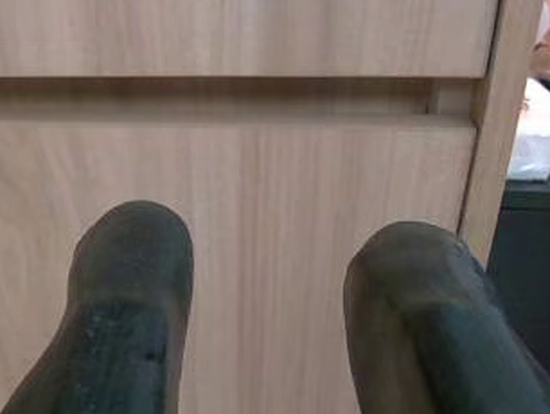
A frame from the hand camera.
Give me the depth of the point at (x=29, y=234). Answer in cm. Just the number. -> 39.3
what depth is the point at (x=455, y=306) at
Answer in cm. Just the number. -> 7.6
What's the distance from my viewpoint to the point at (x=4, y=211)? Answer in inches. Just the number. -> 15.2
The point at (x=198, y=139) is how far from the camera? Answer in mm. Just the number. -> 358
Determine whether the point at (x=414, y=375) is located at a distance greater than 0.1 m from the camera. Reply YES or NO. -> NO
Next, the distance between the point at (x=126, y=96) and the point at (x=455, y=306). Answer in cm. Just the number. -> 29.7
